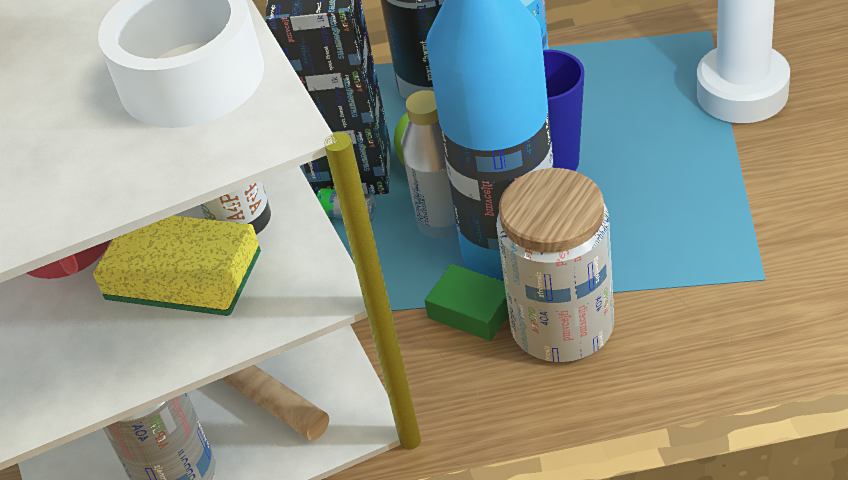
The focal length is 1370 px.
Can you tell me which is farther away, the sponge near (180, 265) or the bottle near (427, 167)?

the bottle

Can you tell me which is farther away, the jar near (556, 264) or pixel (632, 436)?

the jar near (556, 264)

Can you tell me which is farther away, pixel (455, 193) or pixel (276, 291)?

pixel (455, 193)

Depth estimate for pixel (610, 316), please. Report lengths in meters.

roughly 1.100 meters

Pixel (780, 273) is how far from the camera? Report lengths in meters.

roughly 1.145 meters

